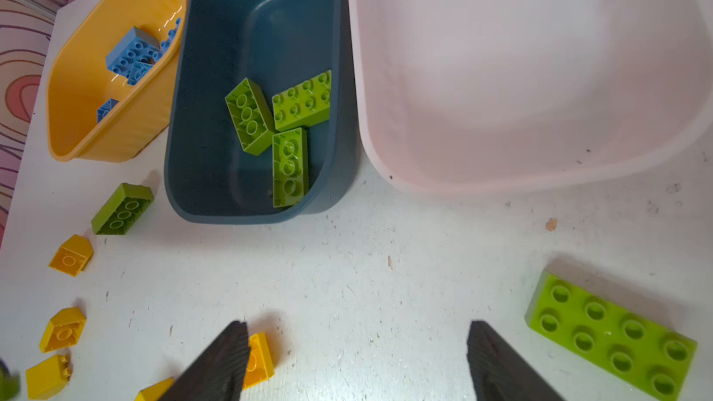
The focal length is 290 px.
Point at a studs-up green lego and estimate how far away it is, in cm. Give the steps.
Location: (641, 352)
Edges: (596, 365), (623, 308)
Size in pixels = sqrt((623 - 596)**2 + (365 - 308)**2) = 63 px
Real size ~ 3.1 cm
Depth = focal length * real size / size in pixels = 290 * 3.1 / 63 = 14.3 cm
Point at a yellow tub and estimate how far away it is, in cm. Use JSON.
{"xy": [145, 1], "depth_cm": 37.3}
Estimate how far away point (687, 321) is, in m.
0.15
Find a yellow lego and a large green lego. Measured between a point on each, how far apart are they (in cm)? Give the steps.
Yellow lego: at (46, 377), depth ~ 34.1 cm
Large green lego: at (247, 105), depth ~ 28.3 cm
Offset in the image plane ~ 38.4 cm
Depth offset = 34.1 - 28.3 = 5.8 cm
Straight-line distance = sqrt(offset in the image plane**2 + depth offset**2) = sqrt(38.4**2 + 5.8**2) = 38.8 cm
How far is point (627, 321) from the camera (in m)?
0.15
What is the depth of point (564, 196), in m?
0.19
